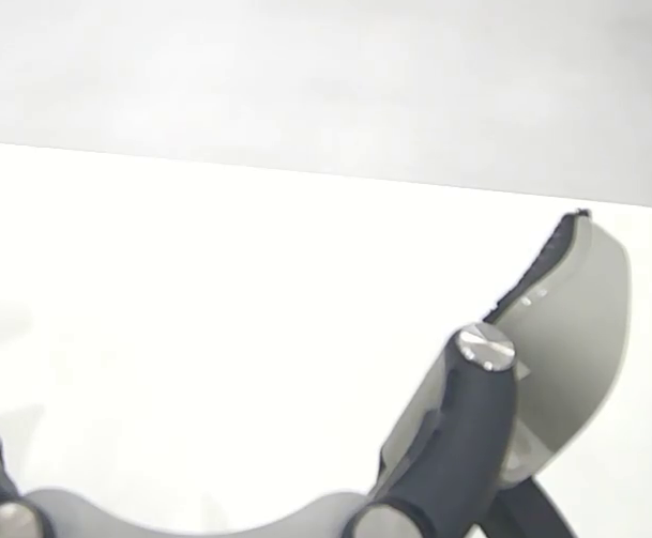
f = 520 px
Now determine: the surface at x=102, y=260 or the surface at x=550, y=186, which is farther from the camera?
surface at x=550, y=186
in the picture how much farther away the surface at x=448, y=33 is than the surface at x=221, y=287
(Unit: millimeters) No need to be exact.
1029
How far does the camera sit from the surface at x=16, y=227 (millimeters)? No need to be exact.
391
